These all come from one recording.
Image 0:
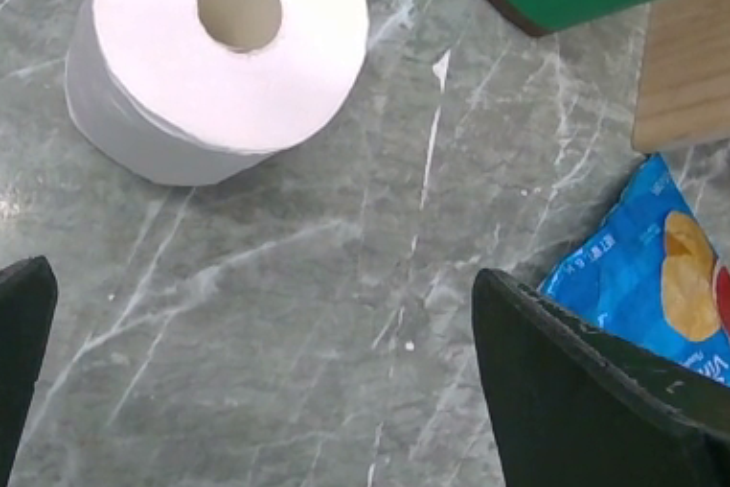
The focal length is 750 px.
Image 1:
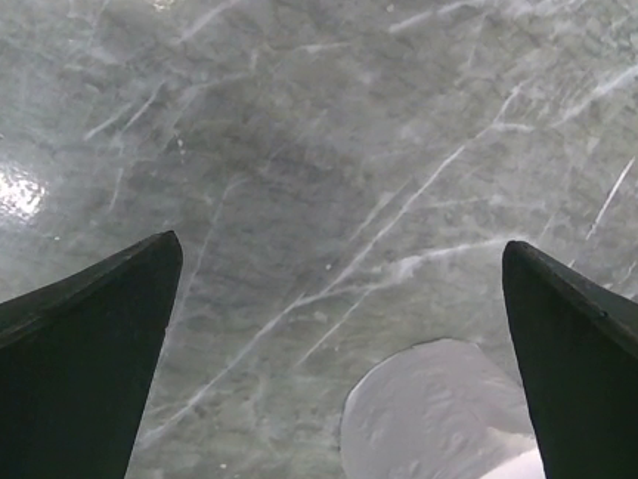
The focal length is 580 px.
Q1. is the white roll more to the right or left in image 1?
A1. right

